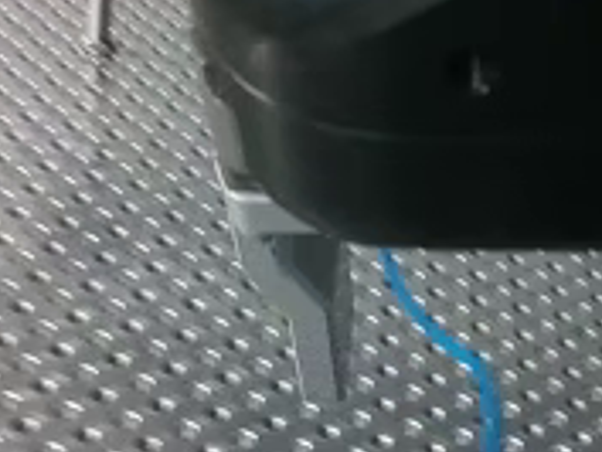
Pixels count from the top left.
Operator: Tell me which of the point at (x=382, y=62) and the point at (x=501, y=406) is more distant from the lens.
A: the point at (x=382, y=62)
B: the point at (x=501, y=406)
Robot: B
Operator: Is the point at (x=399, y=433) more than 0.2 m from where the picture was taken?
A: No
B: Yes
Robot: B
Operator: The point at (x=246, y=334) or the point at (x=579, y=1): which one is farther away from the camera?
A: the point at (x=579, y=1)
B: the point at (x=246, y=334)
Robot: B
Operator: Which of these two is further from the camera: the point at (x=110, y=181), the point at (x=481, y=59)?
A: the point at (x=481, y=59)
B: the point at (x=110, y=181)
Robot: B
Operator: How far are the point at (x=579, y=1) and the point at (x=501, y=406) from each other?
A: 0.095 m
B: 0.181 m
C: 0.346 m
Robot: C
Operator: Taking depth into account, what's the distance between the point at (x=110, y=181) and the point at (x=246, y=334)?
A: 0.192 m
B: 0.316 m
C: 0.117 m
Robot: C
